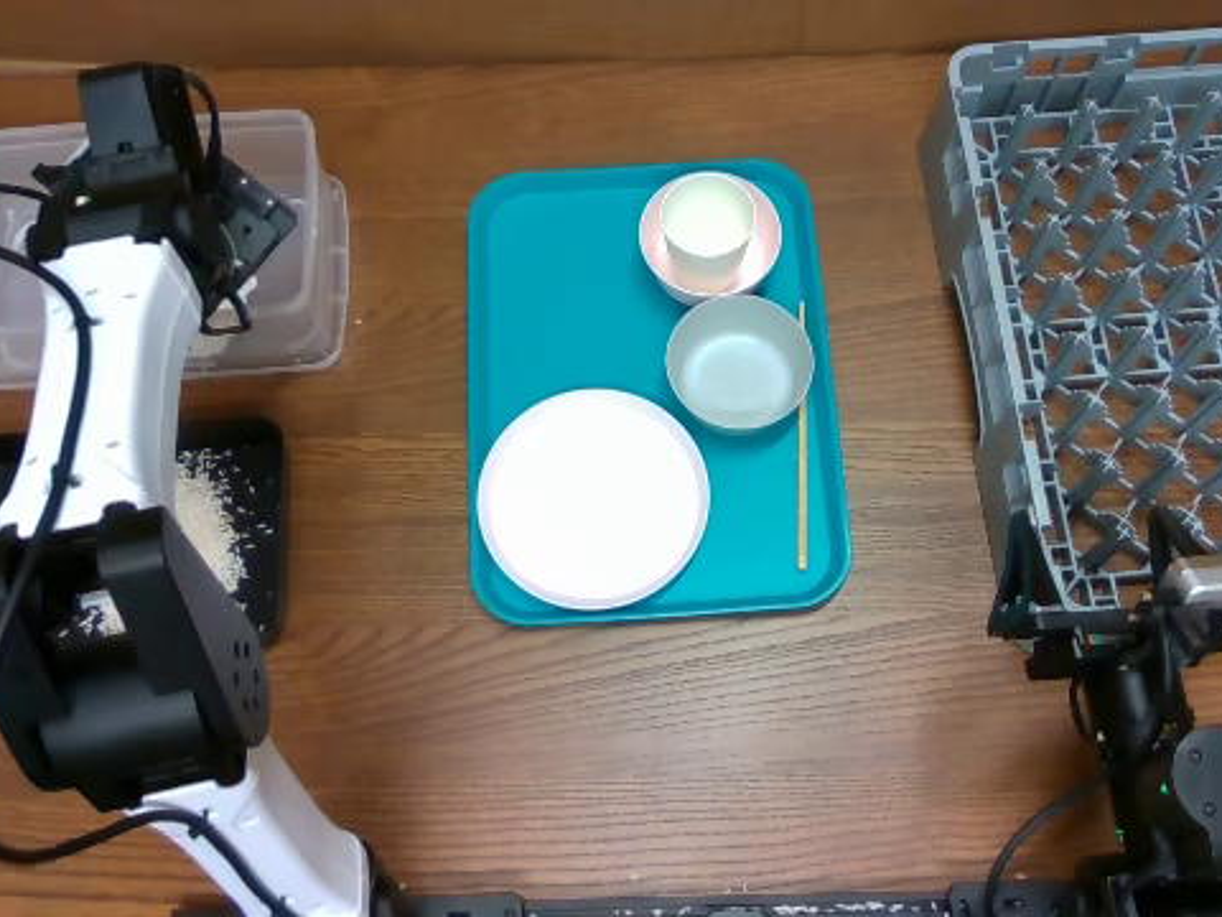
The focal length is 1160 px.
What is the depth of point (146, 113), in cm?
63.9
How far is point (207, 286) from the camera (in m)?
0.62
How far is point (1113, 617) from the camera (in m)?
0.69
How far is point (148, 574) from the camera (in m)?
0.45
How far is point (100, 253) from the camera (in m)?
0.57
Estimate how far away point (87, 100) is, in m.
0.64
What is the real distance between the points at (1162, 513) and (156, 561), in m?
0.60
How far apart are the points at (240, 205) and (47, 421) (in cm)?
30.9
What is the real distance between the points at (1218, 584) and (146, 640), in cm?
59.3
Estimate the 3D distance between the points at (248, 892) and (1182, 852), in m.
0.49
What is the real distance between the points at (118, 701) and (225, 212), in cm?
39.6
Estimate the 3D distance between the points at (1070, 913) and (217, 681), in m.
0.53
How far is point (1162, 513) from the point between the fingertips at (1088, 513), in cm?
4.7
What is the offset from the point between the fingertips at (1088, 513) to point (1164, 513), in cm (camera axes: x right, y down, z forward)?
4.7, 0.0, -0.5
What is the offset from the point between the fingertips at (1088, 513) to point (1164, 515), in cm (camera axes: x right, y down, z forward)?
4.7, 0.1, -0.5
